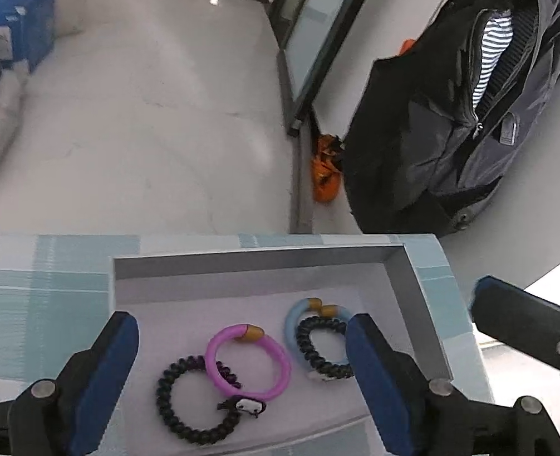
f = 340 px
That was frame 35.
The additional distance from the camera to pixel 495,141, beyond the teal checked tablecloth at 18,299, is 0.194 meters.
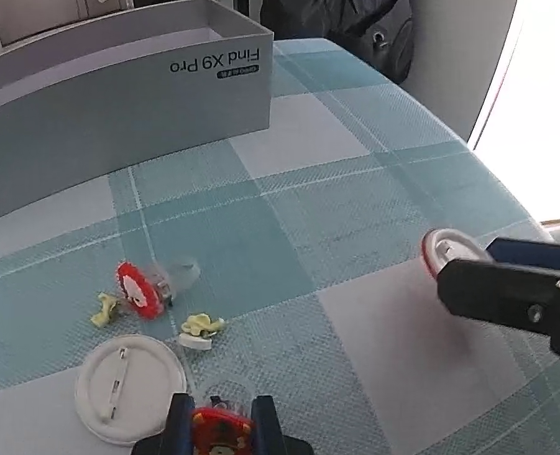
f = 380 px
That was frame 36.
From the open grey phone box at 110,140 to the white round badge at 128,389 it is 0.125 meters.
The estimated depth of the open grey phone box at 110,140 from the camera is 0.180 meters.
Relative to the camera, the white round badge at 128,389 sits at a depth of 0.117 meters.
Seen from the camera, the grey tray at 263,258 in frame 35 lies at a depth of 0.184 meters.
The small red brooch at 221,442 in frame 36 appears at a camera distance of 0.096 meters.
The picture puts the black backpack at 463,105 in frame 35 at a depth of 0.301 meters.
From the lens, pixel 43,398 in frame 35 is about 0.058 meters away.
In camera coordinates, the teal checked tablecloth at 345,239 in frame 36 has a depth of 0.174 meters.
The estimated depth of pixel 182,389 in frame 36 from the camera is 0.119 meters.
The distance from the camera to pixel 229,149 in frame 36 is 0.212 meters.
